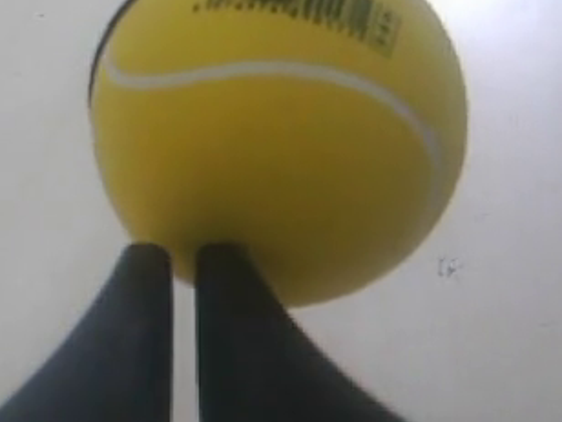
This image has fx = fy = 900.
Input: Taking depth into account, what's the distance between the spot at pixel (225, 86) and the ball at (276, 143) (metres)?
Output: 0.010 metres
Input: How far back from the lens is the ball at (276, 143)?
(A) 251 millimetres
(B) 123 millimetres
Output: (B)
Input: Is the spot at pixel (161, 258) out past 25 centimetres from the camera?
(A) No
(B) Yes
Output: (A)
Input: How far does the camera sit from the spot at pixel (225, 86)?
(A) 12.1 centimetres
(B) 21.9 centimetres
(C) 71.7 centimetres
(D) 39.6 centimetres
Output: (A)
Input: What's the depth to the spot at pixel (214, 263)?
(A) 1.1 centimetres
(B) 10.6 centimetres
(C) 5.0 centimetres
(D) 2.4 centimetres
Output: (B)
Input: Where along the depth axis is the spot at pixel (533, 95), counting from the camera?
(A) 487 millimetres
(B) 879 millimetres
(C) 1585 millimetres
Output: (A)
